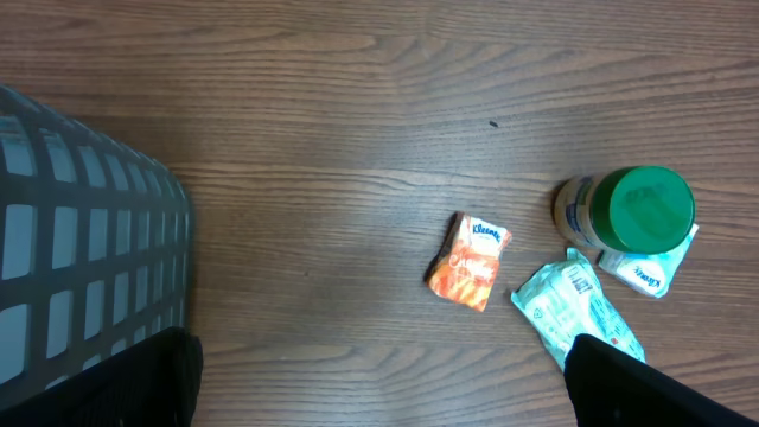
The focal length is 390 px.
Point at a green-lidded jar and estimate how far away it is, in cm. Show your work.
Pixel: (625, 208)
Edge pixels: (624, 169), (624, 252)
Size in pixels = 252 - 169 = 83 px
Real size: about 6.1 cm
Distance = focal length * real size / size in pixels = 390 * 6.1 / 83 = 28.7 cm
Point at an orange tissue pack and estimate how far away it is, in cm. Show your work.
Pixel: (467, 261)
Edge pixels: (453, 300), (483, 221)
Size in pixels = sqrt((483 - 453)^2 + (300 - 221)^2) = 85 px
Real size: about 7.2 cm
Distance = focal length * real size / size in pixels = 390 * 7.2 / 85 = 33.0 cm
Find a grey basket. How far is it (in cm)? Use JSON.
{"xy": [99, 218], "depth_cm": 19.3}
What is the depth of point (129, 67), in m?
0.34
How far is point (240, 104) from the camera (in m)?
0.35
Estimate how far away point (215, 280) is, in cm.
34.9
